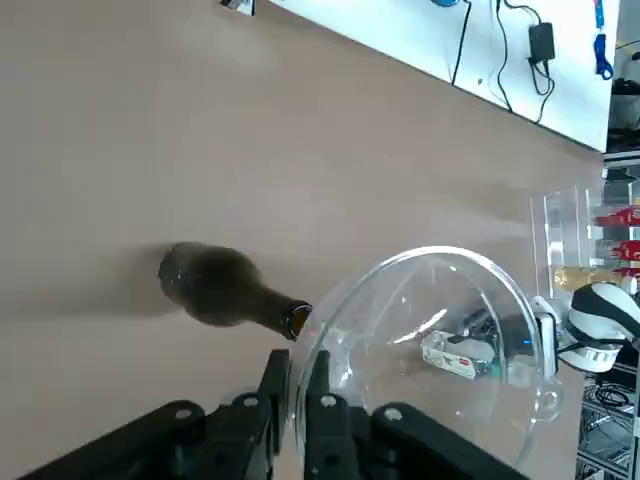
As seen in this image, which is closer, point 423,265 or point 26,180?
point 423,265

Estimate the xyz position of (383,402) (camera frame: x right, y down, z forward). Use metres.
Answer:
(0.029, 0.073, 0.181)

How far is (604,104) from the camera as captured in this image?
1.169 metres

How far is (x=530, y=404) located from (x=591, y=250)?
1007 mm

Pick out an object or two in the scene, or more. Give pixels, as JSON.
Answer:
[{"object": "clear funnel", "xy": [430, 350]}]

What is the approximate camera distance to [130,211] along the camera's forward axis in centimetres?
47.4

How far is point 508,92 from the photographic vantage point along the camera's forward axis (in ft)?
2.931

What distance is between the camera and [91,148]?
44.8 cm

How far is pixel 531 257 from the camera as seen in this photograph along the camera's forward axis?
0.983m

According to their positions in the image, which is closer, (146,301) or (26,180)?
(26,180)

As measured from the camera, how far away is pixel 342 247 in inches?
25.71

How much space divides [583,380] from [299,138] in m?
1.174

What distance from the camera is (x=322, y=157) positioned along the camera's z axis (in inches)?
24.53

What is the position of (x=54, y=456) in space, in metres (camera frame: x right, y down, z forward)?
(-0.307, 0.242, 0.442)

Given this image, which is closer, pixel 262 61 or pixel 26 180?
pixel 26 180

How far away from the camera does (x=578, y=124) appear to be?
1.084 metres

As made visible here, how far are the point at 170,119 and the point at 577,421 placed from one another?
1.375 m

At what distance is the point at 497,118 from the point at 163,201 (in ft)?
2.456
